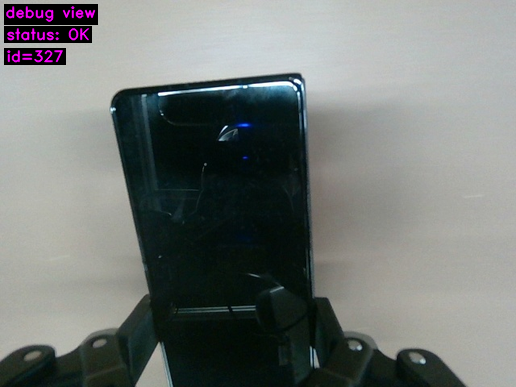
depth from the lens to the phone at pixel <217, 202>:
12 cm
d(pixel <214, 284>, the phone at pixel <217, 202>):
4 cm
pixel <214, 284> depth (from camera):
13 cm
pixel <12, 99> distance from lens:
16 cm
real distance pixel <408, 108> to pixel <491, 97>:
4 cm
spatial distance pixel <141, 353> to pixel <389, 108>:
16 cm
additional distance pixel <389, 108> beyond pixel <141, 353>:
3 cm
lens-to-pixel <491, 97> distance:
16 cm
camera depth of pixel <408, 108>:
16 cm
